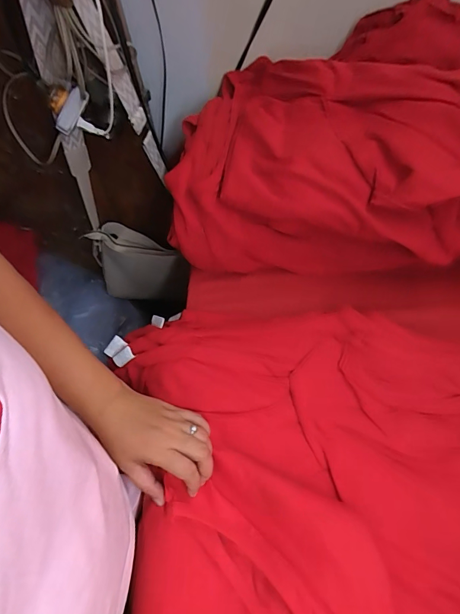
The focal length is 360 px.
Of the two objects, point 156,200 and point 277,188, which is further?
point 156,200

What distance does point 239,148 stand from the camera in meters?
0.554

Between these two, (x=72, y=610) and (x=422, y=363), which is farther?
(x=422, y=363)

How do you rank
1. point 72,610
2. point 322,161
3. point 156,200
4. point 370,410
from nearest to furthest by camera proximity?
1. point 72,610
2. point 370,410
3. point 322,161
4. point 156,200

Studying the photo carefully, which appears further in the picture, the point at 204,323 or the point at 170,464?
the point at 204,323

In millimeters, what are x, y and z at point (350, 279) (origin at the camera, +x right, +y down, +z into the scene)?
(199, -44, 583)

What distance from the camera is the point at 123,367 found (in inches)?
21.69

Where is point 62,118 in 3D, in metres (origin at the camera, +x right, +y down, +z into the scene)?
(-0.252, -0.284, 0.569)

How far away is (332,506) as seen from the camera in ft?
1.280

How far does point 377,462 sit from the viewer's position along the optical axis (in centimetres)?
43.4

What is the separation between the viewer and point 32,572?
8.61 inches

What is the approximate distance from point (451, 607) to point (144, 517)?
1.171 ft

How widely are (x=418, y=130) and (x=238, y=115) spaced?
0.276 m

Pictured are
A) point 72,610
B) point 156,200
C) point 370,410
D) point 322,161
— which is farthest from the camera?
point 156,200

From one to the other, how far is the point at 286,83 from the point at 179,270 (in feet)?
1.525

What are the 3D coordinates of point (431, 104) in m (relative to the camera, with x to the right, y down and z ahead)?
(0.275, -0.273, 0.486)

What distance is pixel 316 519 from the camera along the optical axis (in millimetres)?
382

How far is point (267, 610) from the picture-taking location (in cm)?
35.8

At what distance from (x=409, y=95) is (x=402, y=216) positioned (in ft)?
0.616

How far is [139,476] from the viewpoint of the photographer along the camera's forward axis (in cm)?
41.6

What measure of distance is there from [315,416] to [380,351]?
126 mm

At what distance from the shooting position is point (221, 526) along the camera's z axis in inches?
16.29

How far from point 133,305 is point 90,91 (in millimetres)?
566
